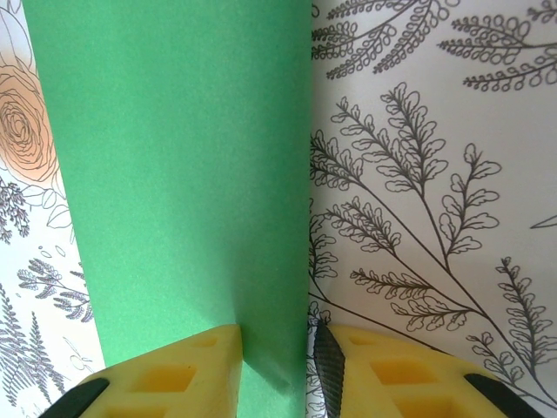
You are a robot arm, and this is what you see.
Input: Give the horizontal offset in the image from the fingertips to the paper at <174, 173>. [mm]
Output: To be in line with the paper at <174, 173>, the fingertips should slide 29 millimetres left.
Input: Based on the wrist camera, what up or down move of the end effector aligns it with the paper at <174, 173> in mm?
Output: Looking through the wrist camera, the vertical separation between the gripper's forward line and the paper at <174, 173> is 43 millimetres up.
Input: Looking at this photo, what's the depth of the paper at <174, 173> in mm?
Output: The paper at <174, 173> is at a depth of 88 millimetres.
